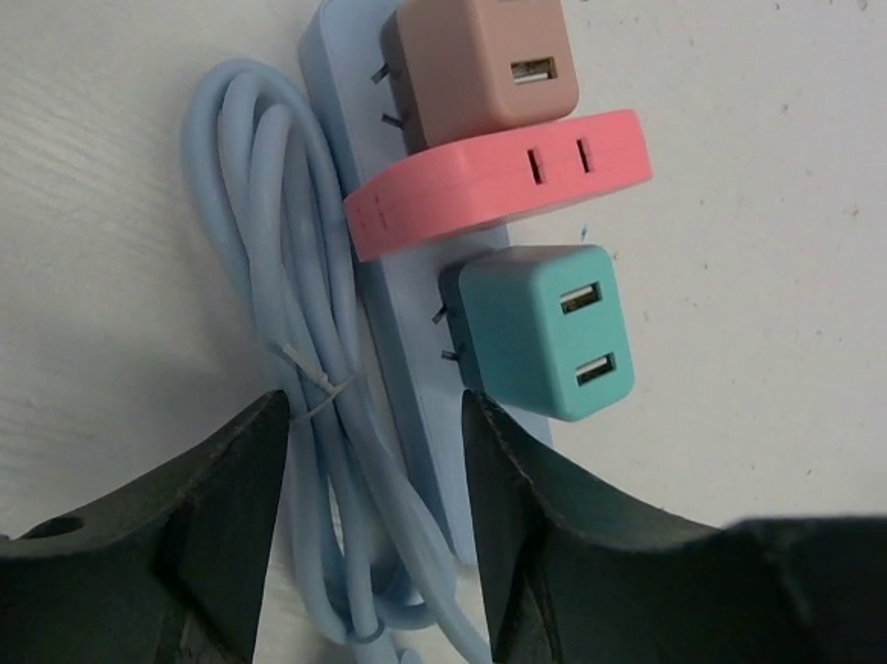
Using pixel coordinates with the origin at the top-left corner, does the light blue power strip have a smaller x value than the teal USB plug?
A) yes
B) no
A
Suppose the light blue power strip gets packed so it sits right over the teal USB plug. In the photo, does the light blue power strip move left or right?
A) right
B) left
A
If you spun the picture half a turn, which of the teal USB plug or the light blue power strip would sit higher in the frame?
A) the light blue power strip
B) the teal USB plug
B
